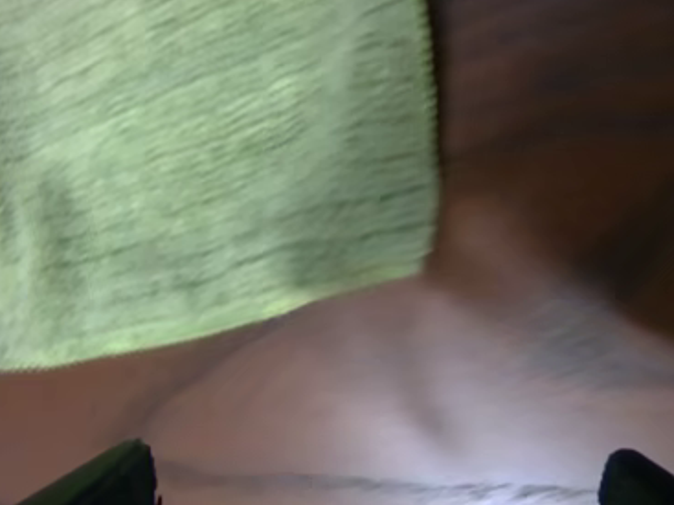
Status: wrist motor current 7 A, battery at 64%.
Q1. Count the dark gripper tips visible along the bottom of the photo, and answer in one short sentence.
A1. There are two dark gripper tips.

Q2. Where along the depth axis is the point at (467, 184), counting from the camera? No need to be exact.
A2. 0.13 meters or so.

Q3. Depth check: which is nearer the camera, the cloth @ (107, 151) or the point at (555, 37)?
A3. That's the point at (555, 37).

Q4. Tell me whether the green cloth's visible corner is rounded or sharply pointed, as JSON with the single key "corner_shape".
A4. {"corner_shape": "rounded"}

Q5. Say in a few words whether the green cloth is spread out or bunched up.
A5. Spread out

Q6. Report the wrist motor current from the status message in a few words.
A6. 7 A

